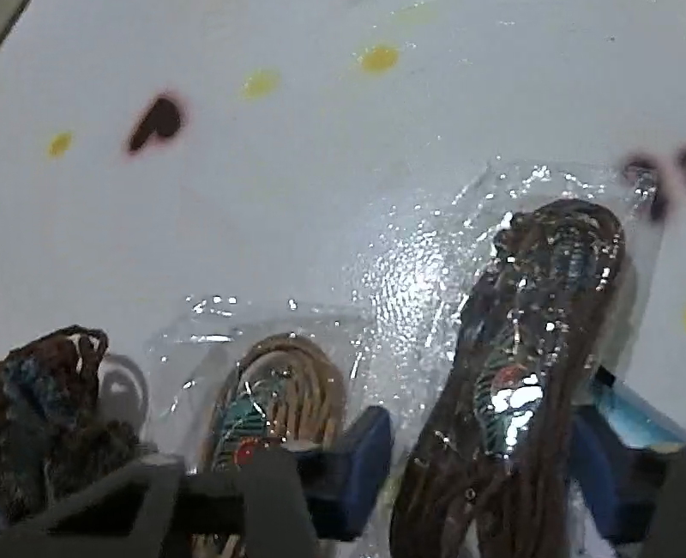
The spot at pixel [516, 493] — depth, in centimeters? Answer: Maybe 12.8cm.
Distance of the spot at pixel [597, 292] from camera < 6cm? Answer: no
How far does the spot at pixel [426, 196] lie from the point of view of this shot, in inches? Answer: The spot at pixel [426, 196] sits about 8.3in away.
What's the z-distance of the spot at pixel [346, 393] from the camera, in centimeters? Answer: It's about 19.7cm away.
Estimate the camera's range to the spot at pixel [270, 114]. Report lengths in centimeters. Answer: The depth is 24.9cm.
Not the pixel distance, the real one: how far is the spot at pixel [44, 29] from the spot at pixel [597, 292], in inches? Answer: About 14.2in apart.
